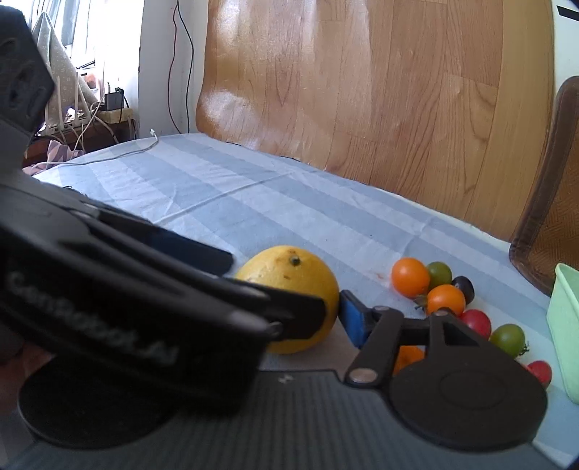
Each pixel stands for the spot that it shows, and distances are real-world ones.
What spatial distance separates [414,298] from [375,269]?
49 mm

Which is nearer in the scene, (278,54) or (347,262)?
(347,262)

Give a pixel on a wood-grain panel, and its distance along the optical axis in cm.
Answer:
(362, 90), 40.1 cm

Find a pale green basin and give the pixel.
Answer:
[563, 325]

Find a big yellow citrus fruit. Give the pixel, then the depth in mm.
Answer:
(289, 274), 123 mm

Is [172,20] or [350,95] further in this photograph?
[172,20]

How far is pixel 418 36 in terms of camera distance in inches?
11.63

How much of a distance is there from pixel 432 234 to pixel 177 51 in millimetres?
792

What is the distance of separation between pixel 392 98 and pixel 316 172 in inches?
7.40

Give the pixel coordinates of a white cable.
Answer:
(112, 158)

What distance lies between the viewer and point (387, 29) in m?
0.320

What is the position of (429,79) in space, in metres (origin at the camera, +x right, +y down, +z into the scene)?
(0.223, -0.232, 0.319)

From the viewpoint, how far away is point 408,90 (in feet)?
1.147

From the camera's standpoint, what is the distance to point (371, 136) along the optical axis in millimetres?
426

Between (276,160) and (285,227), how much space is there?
26.8 centimetres

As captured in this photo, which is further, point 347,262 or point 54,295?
point 347,262

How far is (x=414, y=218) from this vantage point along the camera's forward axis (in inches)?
13.96

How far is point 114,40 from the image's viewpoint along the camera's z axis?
63.3 centimetres

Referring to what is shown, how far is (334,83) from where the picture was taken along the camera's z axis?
42.7cm

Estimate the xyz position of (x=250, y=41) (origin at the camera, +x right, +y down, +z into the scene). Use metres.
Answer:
(-0.071, -0.431, 0.496)

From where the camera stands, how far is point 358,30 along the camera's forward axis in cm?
35.1
